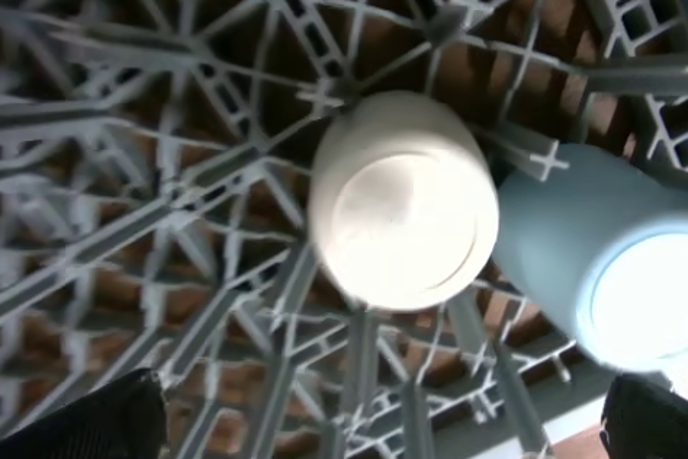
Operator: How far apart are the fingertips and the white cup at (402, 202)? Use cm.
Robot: 6.3 cm, roughly.
